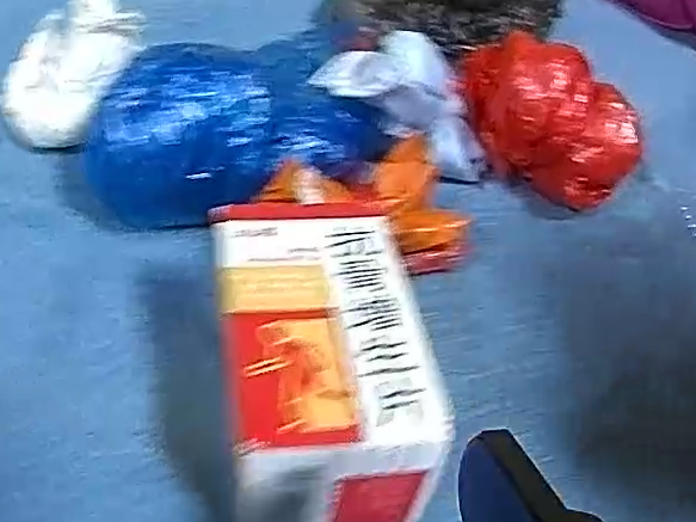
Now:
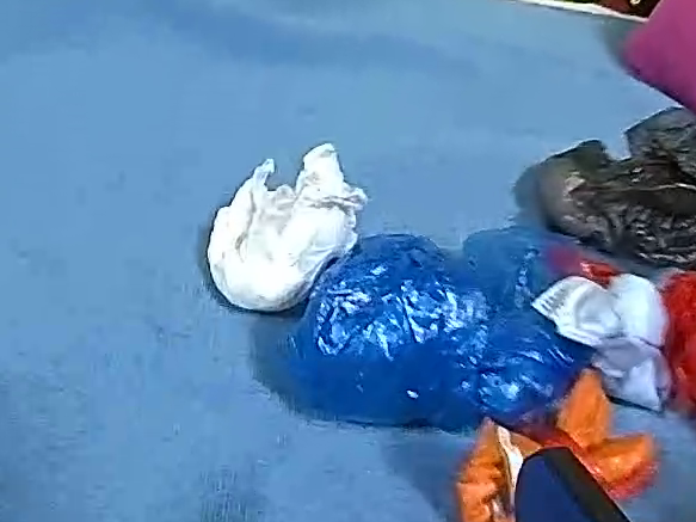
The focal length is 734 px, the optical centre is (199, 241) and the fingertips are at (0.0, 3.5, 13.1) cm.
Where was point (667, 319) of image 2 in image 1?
[466, 89]
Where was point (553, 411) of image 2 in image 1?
[350, 177]
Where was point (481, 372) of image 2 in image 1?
[265, 145]
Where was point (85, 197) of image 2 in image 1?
out of view
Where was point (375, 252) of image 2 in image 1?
[152, 55]
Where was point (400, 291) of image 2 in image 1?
[174, 79]
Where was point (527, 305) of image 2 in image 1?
[307, 79]
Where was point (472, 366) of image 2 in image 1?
[254, 139]
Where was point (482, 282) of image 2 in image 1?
[259, 64]
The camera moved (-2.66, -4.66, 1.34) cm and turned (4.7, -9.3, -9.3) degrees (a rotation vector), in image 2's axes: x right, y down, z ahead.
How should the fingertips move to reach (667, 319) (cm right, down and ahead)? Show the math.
In image 1: (466, 89)
Lens distortion: too large to triangulate
Depth: about 23.9 cm
Right of the camera: about 18.0 cm
Down from the camera: about 3.0 cm
From the fingertips = (right, down, depth) - fingertips = (18.0, 3.0, 23.9) - (0.0, 3.5, 13.1) = (18.0, -0.5, 10.8) cm
Would closing now pinch that exact spot? no
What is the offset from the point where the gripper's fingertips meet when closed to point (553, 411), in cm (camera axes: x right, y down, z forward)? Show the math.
In image 1: (350, 177)
Lens distortion: too large to triangulate
Depth: about 21.7 cm
Right of the camera: about 11.7 cm
Down from the camera: about 5.6 cm
From the fingertips = (right, down, depth) - fingertips = (11.7, 5.6, 21.7) - (0.0, 3.5, 13.1) = (11.7, 2.1, 8.6) cm
Would closing now pinch that exact spot? no
